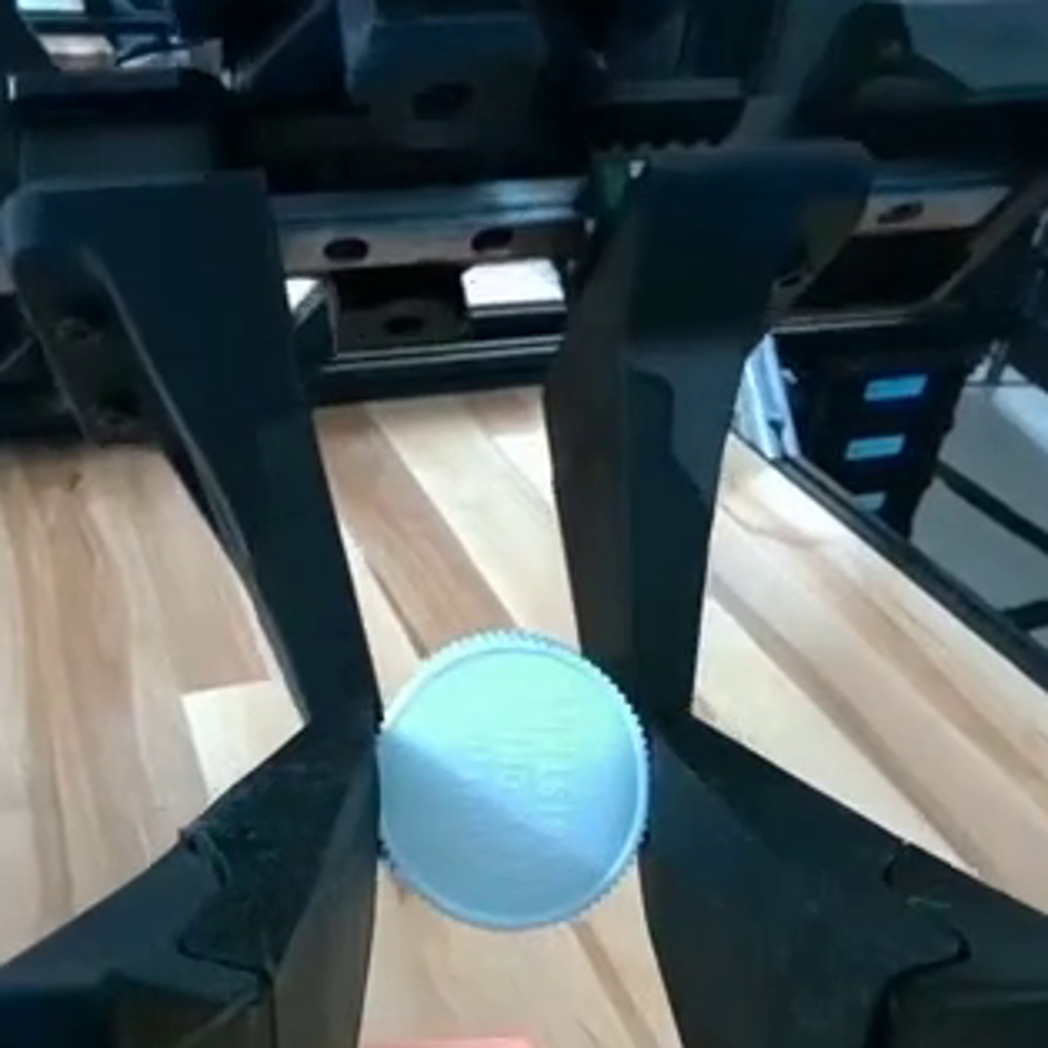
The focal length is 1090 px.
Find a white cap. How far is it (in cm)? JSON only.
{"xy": [508, 732], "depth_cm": 10.0}
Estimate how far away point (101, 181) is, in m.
0.12
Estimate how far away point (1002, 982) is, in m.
0.06
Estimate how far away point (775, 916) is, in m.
0.07
